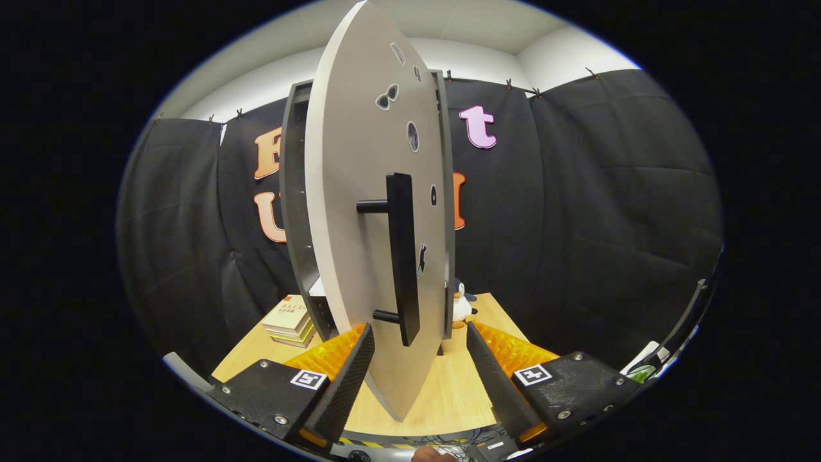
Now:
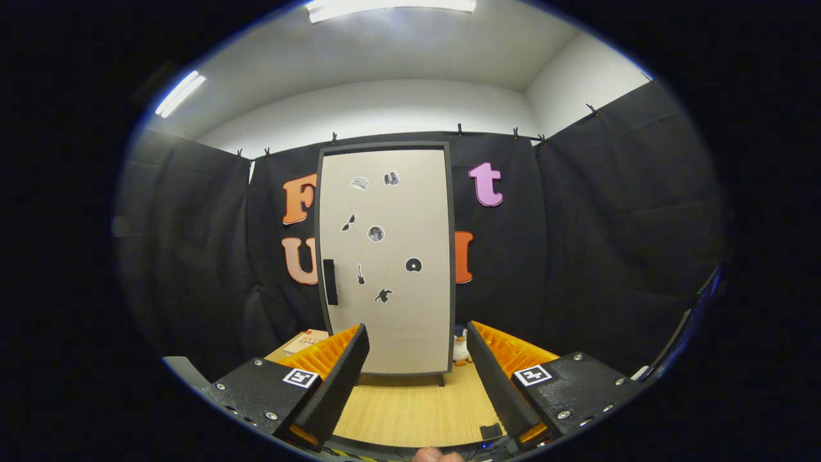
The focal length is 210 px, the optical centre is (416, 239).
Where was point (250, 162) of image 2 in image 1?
[222, 125]
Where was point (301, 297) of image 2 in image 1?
[279, 259]
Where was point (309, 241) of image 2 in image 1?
[281, 192]
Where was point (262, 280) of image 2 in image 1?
[237, 250]
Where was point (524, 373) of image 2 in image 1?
on the gripper
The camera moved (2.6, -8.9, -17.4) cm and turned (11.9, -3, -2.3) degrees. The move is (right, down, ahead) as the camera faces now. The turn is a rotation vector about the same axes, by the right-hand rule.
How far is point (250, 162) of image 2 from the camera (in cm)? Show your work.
In image 1: (222, 125)
Lens distortion: too large to triangulate
Depth ≈ 106.3 cm
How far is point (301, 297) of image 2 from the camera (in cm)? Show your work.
In image 1: (279, 259)
Lens distortion: too large to triangulate
Depth ≈ 102.0 cm
